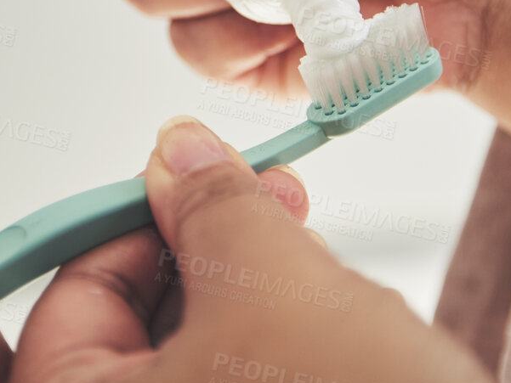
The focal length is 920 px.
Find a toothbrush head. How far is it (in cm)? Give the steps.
Location: (371, 71)
Edge pixels: (309, 117), (427, 31)
Size in pixels = sqrt((427 - 309)**2 + (117 - 31)**2) = 146 px
Real size ~ 2.9 cm
Depth = focal length * real size / size in pixels = 920 * 2.9 / 146 = 18.3 cm
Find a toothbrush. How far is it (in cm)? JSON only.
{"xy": [127, 198], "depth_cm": 16.9}
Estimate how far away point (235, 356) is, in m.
0.131
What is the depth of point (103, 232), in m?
0.168
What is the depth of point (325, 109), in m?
0.187
